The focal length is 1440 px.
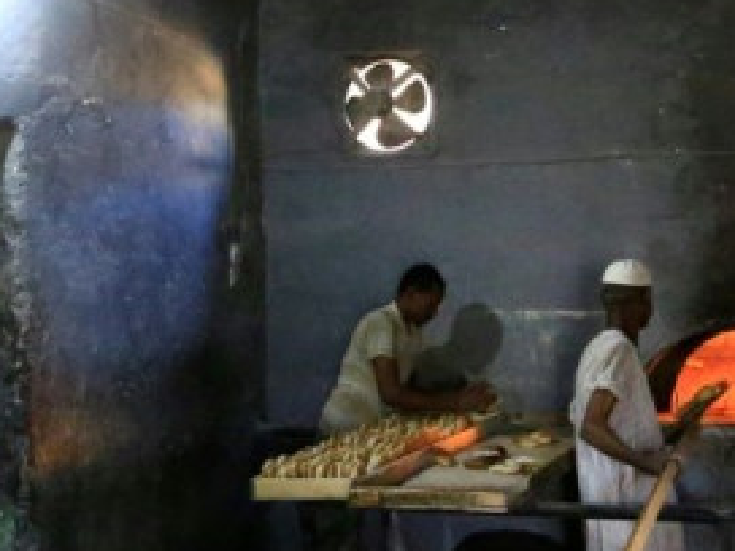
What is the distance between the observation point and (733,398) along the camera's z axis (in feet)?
30.5

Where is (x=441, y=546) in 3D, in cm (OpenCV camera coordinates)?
(45, 165, 861)

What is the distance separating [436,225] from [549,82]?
106 cm

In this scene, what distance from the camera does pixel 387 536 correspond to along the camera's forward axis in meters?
8.27

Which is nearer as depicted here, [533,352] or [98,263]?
[98,263]

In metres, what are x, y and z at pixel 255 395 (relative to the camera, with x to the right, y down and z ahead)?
(-0.69, 0.74, 8.85)

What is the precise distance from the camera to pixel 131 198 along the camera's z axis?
7146 millimetres

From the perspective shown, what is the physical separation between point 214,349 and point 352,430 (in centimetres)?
103

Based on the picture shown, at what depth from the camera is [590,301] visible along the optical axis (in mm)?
8422

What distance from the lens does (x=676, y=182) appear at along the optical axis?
27.2ft

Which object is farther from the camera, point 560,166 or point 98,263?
point 560,166

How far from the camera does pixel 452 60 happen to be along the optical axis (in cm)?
866

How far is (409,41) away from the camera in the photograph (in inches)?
344

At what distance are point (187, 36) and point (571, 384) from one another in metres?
2.95

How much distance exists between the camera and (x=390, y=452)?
6.70 metres

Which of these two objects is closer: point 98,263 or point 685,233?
point 98,263

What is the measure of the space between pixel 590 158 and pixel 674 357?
4.25 ft

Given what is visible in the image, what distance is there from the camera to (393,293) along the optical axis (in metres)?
8.73

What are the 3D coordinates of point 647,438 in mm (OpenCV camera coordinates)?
(1299, 760, 6635)

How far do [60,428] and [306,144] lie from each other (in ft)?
10.0

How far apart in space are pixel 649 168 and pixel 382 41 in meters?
1.77
